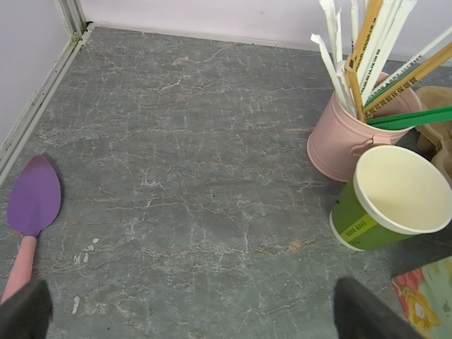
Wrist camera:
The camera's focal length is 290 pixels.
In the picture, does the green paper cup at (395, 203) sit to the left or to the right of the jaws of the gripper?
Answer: right
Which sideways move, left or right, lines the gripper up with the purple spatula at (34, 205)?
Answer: left
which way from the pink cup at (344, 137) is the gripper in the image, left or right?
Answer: left
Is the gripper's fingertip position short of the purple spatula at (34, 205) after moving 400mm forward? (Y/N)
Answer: N
